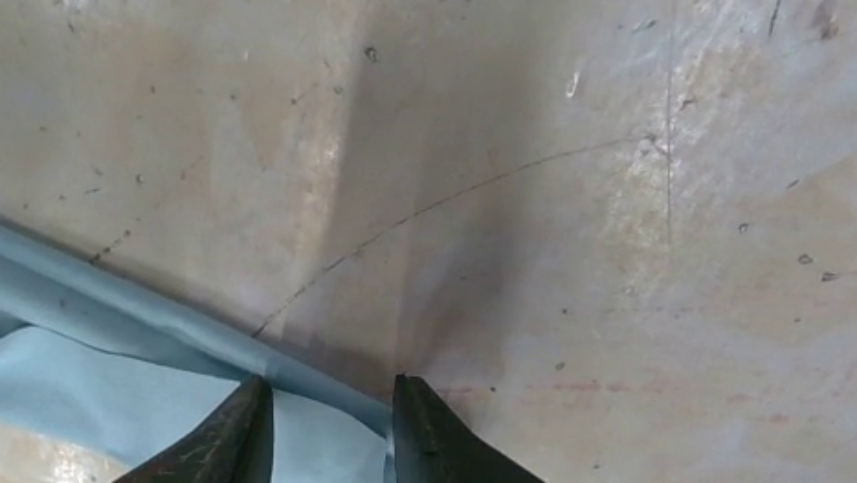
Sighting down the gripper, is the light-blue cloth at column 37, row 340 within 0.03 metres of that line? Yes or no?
No
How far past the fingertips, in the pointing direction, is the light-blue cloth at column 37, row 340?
Roughly 14 millimetres
